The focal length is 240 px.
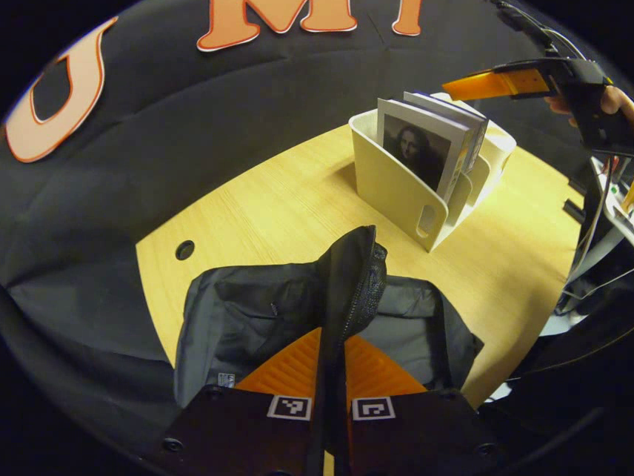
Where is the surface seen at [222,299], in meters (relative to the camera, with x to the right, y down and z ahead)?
(-0.154, 0.113, 0.352)

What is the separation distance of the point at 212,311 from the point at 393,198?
1.255 feet

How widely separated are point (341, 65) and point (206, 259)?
2.154 feet

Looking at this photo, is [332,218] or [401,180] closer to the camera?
[401,180]

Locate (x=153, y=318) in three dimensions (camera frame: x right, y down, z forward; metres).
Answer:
(-0.382, 0.208, 0.424)

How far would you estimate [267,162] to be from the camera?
0.659 meters

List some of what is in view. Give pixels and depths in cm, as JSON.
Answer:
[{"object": "schoolbag", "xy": [242, 316], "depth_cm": 33.1}]

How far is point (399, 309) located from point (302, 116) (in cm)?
58.7

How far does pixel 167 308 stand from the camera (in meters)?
0.434

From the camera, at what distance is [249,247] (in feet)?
1.615

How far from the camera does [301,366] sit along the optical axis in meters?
0.096

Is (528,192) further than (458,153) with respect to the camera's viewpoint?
Yes

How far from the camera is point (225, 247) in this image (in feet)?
1.654

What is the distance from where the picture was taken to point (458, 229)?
434 mm

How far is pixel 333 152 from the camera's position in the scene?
64.1cm

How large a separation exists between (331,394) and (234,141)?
0.604m

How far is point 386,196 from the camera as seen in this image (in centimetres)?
43.4

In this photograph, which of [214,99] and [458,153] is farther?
[214,99]
